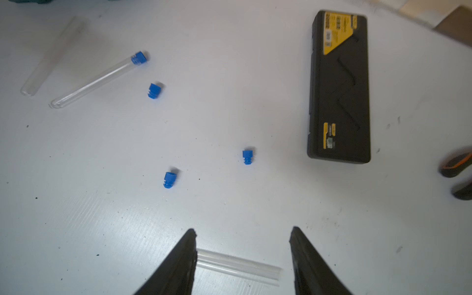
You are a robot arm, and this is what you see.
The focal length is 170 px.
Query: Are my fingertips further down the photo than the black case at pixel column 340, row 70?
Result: yes
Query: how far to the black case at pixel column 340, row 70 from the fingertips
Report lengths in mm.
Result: 304 millimetres
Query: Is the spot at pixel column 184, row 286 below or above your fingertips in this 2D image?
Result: below
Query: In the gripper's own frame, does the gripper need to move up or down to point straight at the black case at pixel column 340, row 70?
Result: up
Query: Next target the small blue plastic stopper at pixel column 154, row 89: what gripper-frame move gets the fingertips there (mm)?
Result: left: 145 millimetres, up: 41 millimetres, forward: 222 millimetres
